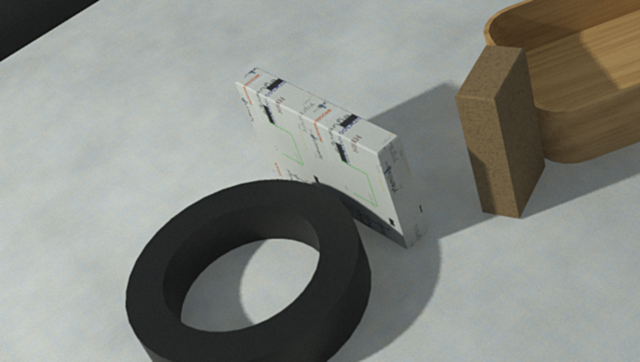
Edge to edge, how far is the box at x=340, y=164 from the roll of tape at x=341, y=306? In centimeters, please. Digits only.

0.7

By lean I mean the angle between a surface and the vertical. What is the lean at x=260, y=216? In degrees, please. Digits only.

0

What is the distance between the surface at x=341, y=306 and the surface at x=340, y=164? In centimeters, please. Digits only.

7.1

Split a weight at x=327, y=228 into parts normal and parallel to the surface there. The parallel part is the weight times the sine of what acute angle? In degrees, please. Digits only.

0

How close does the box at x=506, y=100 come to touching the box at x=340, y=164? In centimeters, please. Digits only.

2.7

